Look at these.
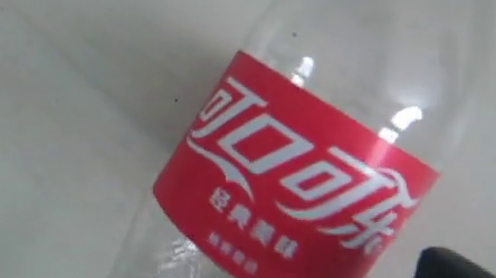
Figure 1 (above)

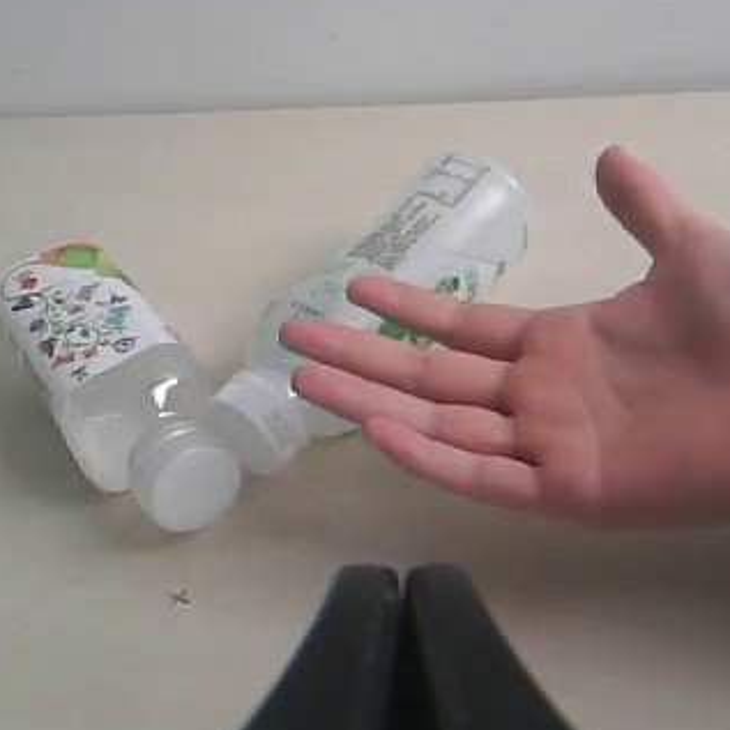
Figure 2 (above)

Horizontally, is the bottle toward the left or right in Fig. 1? right
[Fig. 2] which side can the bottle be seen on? left
